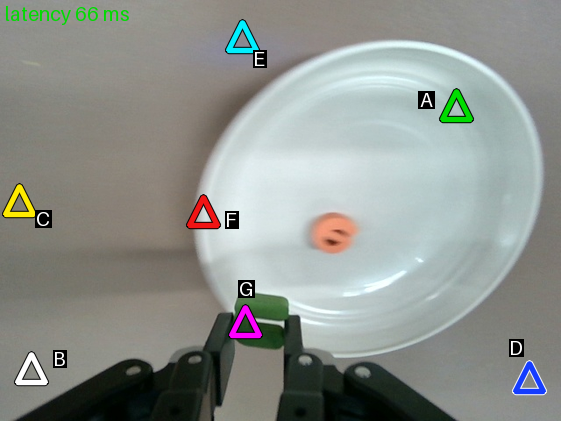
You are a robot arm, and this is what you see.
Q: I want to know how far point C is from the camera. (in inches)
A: 7.6
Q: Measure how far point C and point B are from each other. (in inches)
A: 5.3
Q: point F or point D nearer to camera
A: point F
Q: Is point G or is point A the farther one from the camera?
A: point A
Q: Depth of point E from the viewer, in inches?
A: 6.7
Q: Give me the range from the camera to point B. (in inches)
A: 9.6
